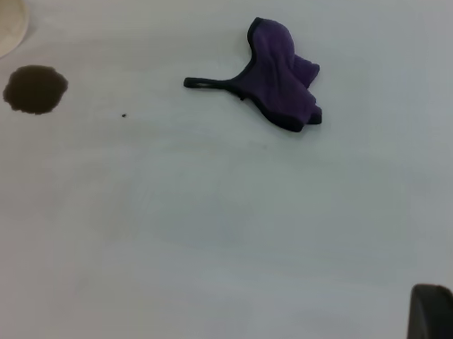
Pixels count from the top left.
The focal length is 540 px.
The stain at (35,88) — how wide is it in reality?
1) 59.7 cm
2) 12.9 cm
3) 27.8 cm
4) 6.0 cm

4) 6.0 cm

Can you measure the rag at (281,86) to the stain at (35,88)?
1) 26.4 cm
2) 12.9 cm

1) 26.4 cm

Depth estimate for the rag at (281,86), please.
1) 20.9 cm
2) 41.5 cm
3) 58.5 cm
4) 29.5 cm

3) 58.5 cm

